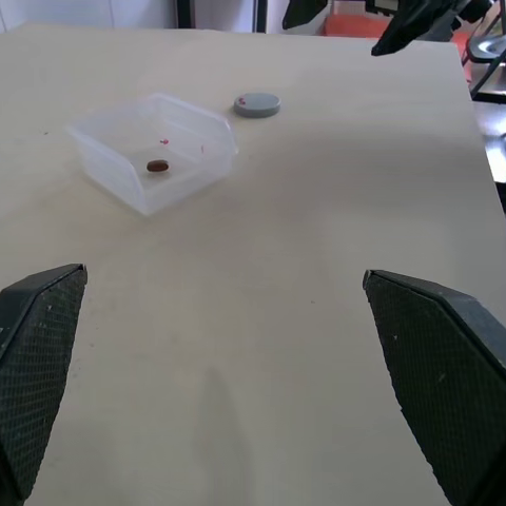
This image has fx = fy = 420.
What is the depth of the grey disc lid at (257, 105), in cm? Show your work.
True size ~ 5.2 cm
Edge pixels: (233, 105), (279, 105)
Size in pixels = 279 - 233 = 46 px
Distance from the camera = focal length * true size / size in pixels = 420 * 5.2 / 46 = 47.5 cm
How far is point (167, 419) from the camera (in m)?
0.202
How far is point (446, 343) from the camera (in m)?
0.070
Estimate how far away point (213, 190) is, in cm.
36.1
